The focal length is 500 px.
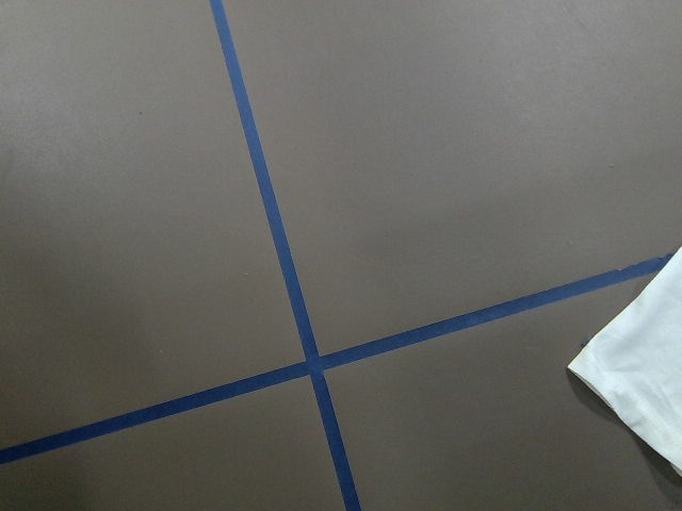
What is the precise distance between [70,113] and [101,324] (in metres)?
0.174

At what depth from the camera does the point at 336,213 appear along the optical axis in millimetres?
376

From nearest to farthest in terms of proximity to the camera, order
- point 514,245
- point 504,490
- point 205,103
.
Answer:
point 504,490 → point 514,245 → point 205,103

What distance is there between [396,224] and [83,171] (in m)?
0.249

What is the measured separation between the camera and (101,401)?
1.172 feet

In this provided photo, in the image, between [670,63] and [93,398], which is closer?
[93,398]

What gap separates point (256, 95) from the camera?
39.6 cm

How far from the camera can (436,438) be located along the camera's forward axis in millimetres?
344

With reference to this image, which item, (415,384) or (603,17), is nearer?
(415,384)

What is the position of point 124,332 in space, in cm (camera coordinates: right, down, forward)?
(-16.0, 5.5, 36.6)

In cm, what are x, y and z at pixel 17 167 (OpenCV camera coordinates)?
(-25.7, -7.2, 39.2)

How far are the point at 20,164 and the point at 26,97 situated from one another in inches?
2.28

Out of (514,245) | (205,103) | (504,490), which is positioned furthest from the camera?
(205,103)

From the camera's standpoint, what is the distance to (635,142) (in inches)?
14.88

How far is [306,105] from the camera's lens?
39.3 centimetres

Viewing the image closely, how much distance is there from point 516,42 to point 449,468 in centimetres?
33.0

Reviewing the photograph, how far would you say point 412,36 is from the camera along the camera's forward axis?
0.401m

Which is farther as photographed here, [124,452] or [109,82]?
[109,82]

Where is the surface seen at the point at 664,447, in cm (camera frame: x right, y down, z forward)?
(21.6, 12.7, 33.0)

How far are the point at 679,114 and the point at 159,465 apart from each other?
0.467 meters

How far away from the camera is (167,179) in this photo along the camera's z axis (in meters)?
0.386

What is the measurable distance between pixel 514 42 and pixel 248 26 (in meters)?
0.216

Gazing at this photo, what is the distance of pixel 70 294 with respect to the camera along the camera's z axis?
1.222 ft
